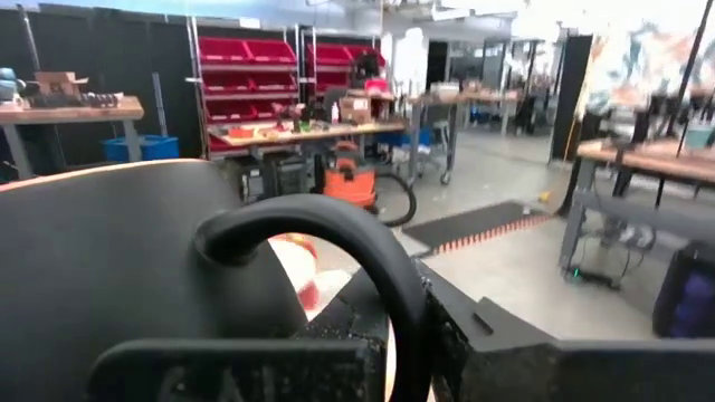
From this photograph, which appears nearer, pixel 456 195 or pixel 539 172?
pixel 456 195

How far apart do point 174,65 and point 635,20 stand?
16.079 feet

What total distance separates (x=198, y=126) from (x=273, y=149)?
1673 mm

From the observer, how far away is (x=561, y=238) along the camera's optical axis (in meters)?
2.796

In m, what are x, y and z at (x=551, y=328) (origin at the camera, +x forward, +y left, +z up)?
(1.837, -0.987, -0.641)

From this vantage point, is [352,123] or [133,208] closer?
[133,208]

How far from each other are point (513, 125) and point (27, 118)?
6208mm

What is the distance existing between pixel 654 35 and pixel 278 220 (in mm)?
4676

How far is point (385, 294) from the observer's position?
2.98 inches

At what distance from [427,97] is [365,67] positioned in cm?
133.4

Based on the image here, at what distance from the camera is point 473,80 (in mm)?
5486

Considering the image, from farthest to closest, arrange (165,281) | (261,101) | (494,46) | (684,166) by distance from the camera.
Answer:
(494,46) → (261,101) → (684,166) → (165,281)

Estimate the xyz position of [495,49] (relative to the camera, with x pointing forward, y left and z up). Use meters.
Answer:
(5.435, -2.072, 2.321)

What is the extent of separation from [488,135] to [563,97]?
1.938 m

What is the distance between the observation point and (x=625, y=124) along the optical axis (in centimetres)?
238.0

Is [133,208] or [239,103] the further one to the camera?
[239,103]

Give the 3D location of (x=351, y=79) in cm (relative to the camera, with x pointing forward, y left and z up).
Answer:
(468.1, 8.8, 159.8)

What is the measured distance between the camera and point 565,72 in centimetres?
432.7

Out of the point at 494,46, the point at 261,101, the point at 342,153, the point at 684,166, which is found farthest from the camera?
the point at 494,46

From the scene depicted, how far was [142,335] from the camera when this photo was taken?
76 millimetres

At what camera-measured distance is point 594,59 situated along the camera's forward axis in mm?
4006

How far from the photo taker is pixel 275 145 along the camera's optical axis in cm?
308.0

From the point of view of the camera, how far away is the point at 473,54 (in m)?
5.470
